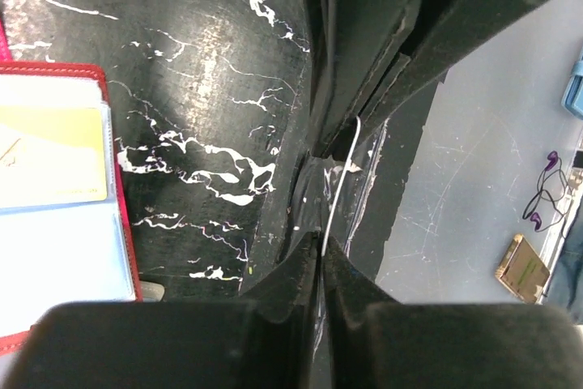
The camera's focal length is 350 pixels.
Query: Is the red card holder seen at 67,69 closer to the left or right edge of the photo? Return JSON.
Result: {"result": "left"}
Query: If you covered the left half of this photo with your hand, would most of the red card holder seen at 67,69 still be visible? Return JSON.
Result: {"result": "no"}
